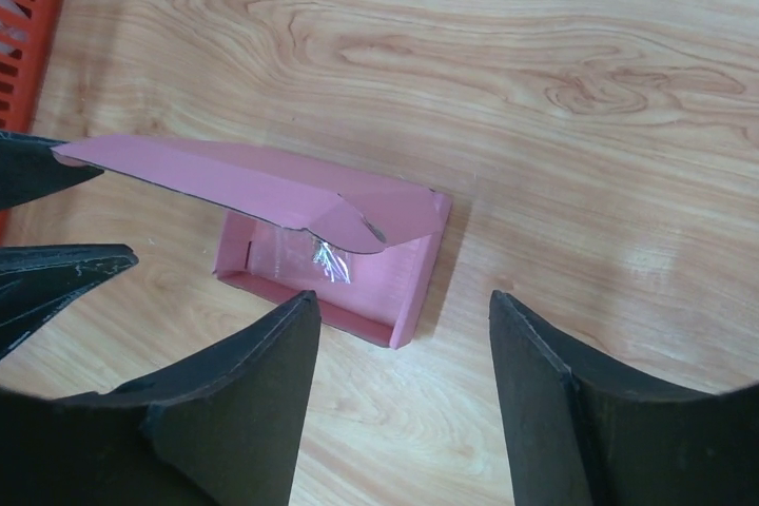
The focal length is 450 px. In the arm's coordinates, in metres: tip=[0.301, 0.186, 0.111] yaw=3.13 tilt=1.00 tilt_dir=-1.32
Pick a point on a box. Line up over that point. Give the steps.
Box: pixel (393, 290)
Where the gripper would land: (462, 296)
Offset right in the image: about -0.039 m
Offset up in the image: about 0.004 m
Image right, in the arm's axes = (cos(yaw), sin(yaw)) = (cos(3.13), sin(3.13)) = (-1.000, 0.012)
Image up, in the arm's axes = (-sin(yaw), cos(yaw)) = (-0.012, -1.000)
Move = offset right * image right + offset up * image up = -0.039 * (-1.000, 0.012) + 0.004 * (-0.012, -1.000) = (0.039, -0.004) m
Target = tip + move = (0.301, 0.186) + (0.039, -0.004) = (0.340, 0.182) m
Length of the move = sqrt(0.039^2 + (-0.004)^2) = 0.039 m
Already lined up (within 0.02 m)? 0.039 >= 0.02, so no
